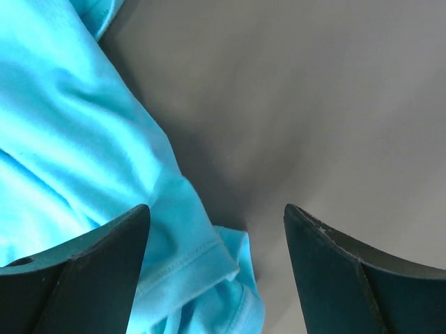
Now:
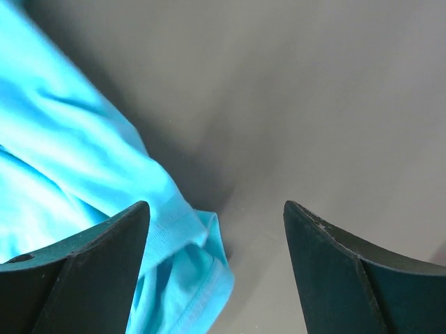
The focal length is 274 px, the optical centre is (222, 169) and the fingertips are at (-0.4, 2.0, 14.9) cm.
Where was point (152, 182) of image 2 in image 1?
[179, 202]
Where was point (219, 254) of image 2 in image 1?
[249, 280]
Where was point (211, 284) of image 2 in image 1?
[240, 323]
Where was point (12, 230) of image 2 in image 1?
[12, 241]
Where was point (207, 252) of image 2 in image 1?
[236, 280]
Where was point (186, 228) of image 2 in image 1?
[214, 265]
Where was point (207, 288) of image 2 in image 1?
[236, 328]
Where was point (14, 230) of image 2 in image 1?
[14, 242]
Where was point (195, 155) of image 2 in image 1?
[224, 164]
